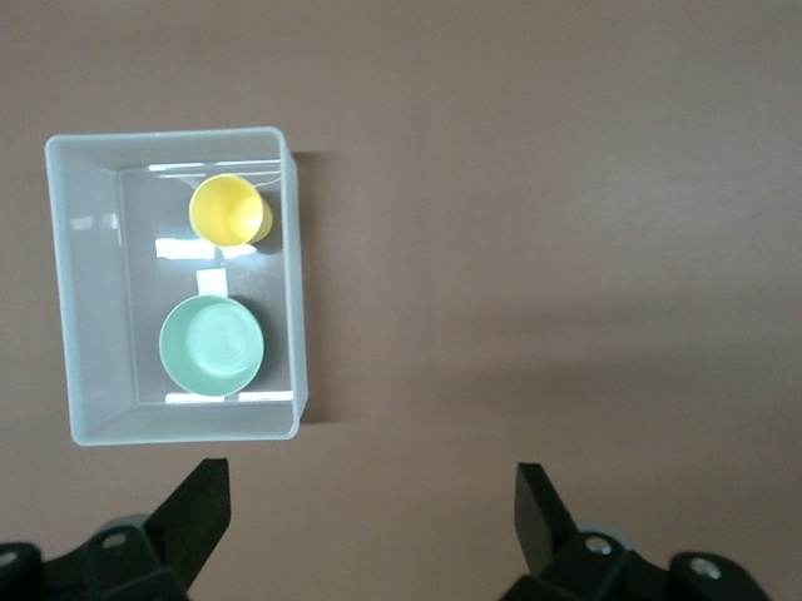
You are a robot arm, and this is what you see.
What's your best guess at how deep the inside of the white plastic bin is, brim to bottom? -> About 3.9 inches.
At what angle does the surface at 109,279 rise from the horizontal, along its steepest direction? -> About 87 degrees.
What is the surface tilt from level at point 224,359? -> About 1 degree.
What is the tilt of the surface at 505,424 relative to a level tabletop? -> About 0 degrees.
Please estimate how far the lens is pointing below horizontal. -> About 86 degrees.
